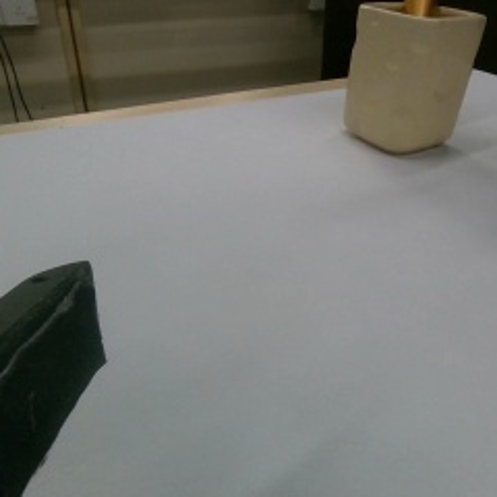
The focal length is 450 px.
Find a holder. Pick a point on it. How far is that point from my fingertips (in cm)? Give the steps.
Where the fingertips would meet: pixel (301, 278), depth: about 11.4 cm
Holder: pixel (413, 79), depth: about 35.0 cm
Forward = object depth - fingertip depth = 35.0 - 11.4 = 23.6 cm
Right of the fingertips: about 10.7 cm
Down from the fingertips: about -14.0 cm
Straight-line distance = sqrt(forward^2 + right^2 + down^2) = sqrt(23.6^2 + 10.7^2 + (-14.0)^2) = 29.5 cm
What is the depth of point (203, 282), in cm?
23.8
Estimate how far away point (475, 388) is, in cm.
19.1
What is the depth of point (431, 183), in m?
0.350
